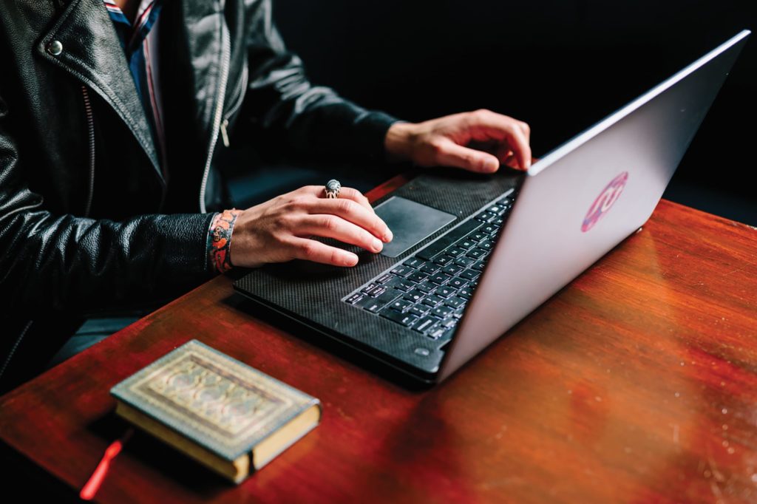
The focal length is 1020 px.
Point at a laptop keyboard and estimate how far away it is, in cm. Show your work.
Location: (436, 277)
Edge pixels: (386, 318), (511, 206)
Apparent size = √((511 − 386)² + (318 − 206)²) = 168 px
True size ≈ 12.7 cm
Distance from the camera = focal length × true size / apparent size = 1020 × 12.7 / 168 = 77.1 cm
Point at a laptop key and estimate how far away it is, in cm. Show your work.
Location: (448, 239)
Edge pixels: (418, 256), (477, 221)
Apparent size = √((477 − 418)² + (256 − 221)²) = 69 px
True size ≈ 5.7 cm
Distance from the camera = focal length × true size / apparent size = 1020 × 5.7 / 69 = 84.3 cm
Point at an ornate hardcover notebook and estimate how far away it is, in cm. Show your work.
Location: (216, 409)
Edge pixels: (114, 386), (309, 431)
Apparent size = √((309 − 114)² + (431 − 386)²) = 200 px
True size ≈ 12.4 cm
Distance from the camera = focal length × true size / apparent size = 1020 × 12.4 / 200 = 63.2 cm
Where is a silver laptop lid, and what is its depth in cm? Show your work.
Location: (587, 199)
Edge pixels: (438, 378), (744, 30)
Apparent size = √((744 − 438)² + (378 − 30)²) = 463 px
True size ≈ 32.0 cm
Distance from the camera = focal length × true size / apparent size = 1020 × 32.0 / 463 = 70.5 cm
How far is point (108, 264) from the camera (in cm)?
83.7
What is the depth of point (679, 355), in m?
0.727
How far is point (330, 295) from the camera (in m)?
0.751
